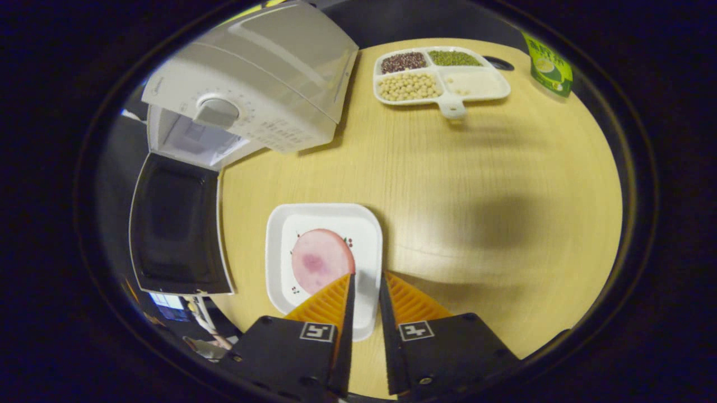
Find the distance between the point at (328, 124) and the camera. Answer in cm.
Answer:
16.3
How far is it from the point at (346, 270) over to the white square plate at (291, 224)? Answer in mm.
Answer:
94
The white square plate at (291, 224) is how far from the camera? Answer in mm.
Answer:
198
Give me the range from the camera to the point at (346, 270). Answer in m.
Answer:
0.149
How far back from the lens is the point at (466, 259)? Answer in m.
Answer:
0.112
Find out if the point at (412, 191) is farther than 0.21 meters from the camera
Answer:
Nope.
